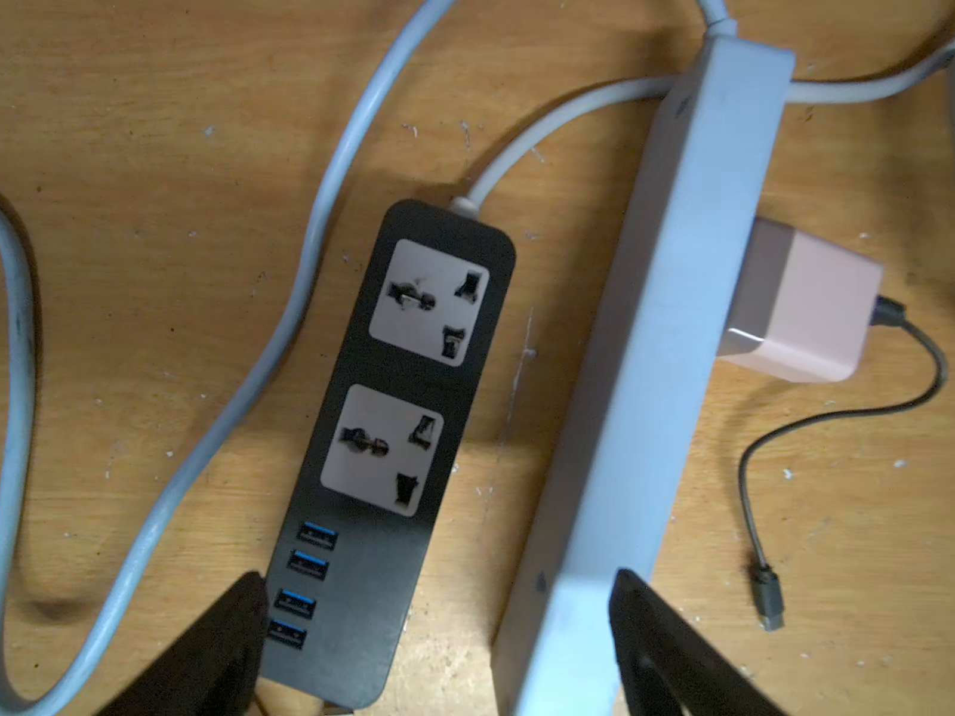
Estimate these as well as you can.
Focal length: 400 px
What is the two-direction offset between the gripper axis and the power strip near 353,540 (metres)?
left by 0.025 m and down by 0.022 m
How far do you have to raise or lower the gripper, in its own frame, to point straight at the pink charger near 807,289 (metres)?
up by 0.049 m
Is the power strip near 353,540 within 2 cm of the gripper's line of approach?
nope
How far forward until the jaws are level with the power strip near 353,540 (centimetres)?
3.2 cm
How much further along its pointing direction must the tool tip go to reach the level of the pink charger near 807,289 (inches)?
2.5 in
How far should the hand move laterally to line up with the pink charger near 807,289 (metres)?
right by 0.122 m
